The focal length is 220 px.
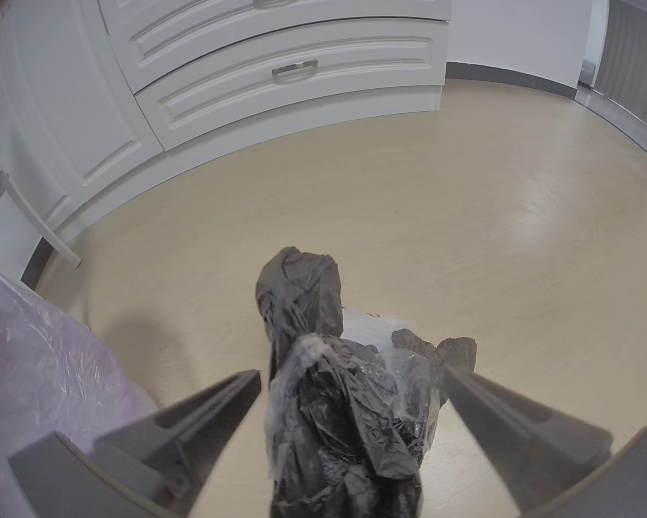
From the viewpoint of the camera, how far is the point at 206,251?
333mm

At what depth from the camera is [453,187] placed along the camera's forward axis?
1.013ft

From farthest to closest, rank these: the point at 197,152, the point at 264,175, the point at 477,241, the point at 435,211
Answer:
the point at 197,152 > the point at 264,175 > the point at 435,211 > the point at 477,241

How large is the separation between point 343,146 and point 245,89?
0.282 m

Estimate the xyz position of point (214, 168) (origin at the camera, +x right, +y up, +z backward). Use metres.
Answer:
(-0.295, 0.241, -0.529)

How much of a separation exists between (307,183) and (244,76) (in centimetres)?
33.1

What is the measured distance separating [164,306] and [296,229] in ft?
0.765

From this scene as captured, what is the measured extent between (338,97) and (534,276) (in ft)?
1.885

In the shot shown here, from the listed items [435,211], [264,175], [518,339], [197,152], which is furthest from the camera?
[197,152]

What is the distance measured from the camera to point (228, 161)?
0.532m

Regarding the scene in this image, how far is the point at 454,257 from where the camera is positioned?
23.5 cm

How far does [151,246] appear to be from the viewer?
38.7cm

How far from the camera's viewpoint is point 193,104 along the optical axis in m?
0.430

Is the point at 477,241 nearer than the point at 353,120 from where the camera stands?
Yes

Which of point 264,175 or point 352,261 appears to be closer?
point 352,261

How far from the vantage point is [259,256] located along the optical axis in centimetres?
29.9

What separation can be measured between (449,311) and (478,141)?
0.445 m

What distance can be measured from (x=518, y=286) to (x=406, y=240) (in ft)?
0.497

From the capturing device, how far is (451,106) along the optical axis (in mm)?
547

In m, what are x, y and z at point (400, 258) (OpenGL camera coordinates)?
(0.094, 0.001, -0.251)

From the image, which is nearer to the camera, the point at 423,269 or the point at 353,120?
the point at 423,269

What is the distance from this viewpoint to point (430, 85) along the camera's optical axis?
0.457 metres

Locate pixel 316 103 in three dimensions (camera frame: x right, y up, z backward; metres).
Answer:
(-0.027, 0.403, -0.492)
